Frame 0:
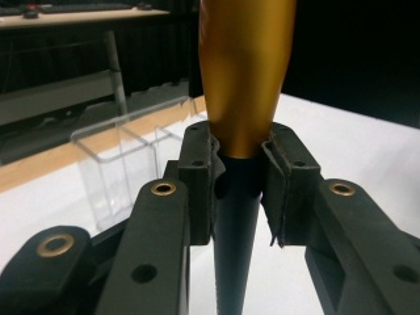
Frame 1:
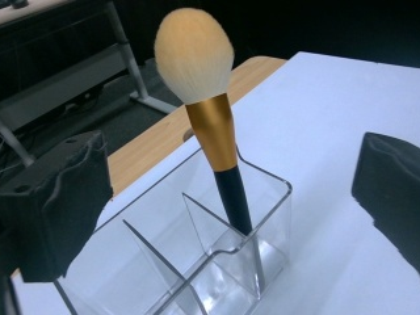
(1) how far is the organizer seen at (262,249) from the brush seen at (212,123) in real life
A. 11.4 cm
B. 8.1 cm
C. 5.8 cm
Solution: B
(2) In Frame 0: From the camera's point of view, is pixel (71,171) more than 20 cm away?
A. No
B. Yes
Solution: B
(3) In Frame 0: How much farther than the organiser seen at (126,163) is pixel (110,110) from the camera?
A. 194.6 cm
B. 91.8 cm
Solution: A
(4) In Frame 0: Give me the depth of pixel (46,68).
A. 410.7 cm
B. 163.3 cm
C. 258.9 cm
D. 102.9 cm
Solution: B
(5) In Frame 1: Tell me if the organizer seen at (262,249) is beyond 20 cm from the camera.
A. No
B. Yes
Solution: A
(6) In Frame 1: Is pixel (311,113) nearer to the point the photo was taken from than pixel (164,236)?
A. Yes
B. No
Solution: B
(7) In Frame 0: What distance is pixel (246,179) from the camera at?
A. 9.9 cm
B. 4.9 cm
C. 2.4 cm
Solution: A
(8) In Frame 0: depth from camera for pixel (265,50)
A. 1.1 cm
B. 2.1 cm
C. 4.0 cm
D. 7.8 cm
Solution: D
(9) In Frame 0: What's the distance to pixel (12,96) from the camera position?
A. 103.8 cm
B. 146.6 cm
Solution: B
